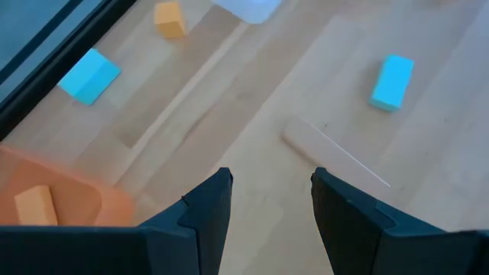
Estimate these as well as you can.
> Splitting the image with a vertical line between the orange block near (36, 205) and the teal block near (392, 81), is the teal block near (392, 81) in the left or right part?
right
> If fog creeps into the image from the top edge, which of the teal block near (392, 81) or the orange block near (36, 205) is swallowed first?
the teal block
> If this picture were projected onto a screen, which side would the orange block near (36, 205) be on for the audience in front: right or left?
left
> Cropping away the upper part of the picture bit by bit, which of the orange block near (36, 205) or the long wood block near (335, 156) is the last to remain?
the orange block
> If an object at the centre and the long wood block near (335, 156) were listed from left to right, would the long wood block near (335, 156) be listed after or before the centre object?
after
